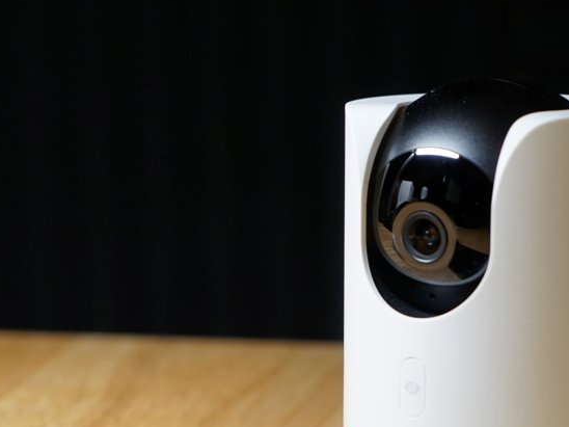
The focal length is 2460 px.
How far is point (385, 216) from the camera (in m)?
0.606
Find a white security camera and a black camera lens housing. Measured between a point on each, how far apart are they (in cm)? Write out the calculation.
White security camera: pixel (490, 310), depth ≈ 59.5 cm
Black camera lens housing: pixel (442, 192), depth ≈ 59.3 cm
Difference across the image ≈ 3.1 cm
Depth difference = 59.5 − 59.3 = 0.2 cm
Distance = √(difference across the image² + depth difference²) = √(3.1² + 0.2²) = 3.1 cm
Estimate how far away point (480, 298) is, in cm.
59.5
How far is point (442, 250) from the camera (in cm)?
59.8
